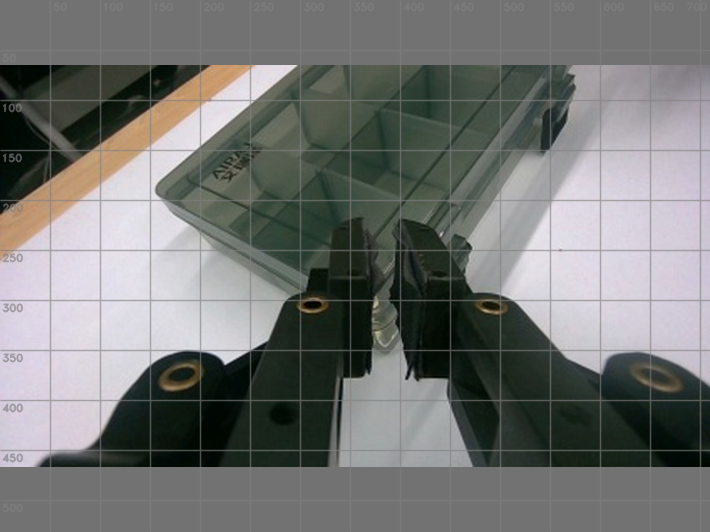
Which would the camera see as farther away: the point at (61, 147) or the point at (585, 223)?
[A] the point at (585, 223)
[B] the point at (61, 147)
B
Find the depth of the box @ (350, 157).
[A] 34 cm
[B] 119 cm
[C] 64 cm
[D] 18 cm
D
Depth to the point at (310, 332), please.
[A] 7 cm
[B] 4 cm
A
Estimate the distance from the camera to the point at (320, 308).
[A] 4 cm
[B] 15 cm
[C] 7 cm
C
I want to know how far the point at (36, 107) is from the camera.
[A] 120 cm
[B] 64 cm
A
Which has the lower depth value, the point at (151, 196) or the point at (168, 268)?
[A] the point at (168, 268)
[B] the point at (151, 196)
A
